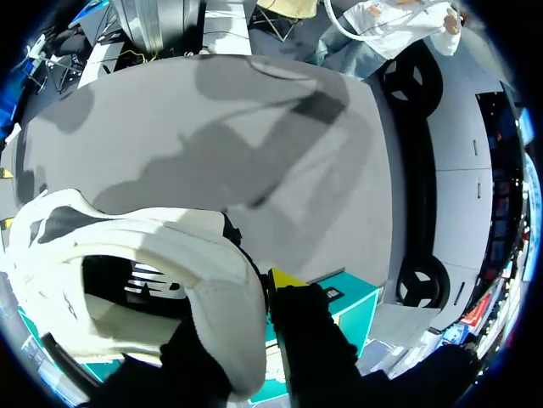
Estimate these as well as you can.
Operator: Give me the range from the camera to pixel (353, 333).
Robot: 40.6 cm
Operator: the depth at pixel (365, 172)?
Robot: 48.2 cm
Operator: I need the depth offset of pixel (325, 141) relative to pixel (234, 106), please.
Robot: 7.7 cm
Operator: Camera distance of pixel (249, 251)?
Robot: 37.4 cm
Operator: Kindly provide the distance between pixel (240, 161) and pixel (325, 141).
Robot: 22.9 cm
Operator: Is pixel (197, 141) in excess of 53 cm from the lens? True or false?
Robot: false
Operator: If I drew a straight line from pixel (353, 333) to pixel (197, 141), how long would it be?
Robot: 68.1 cm
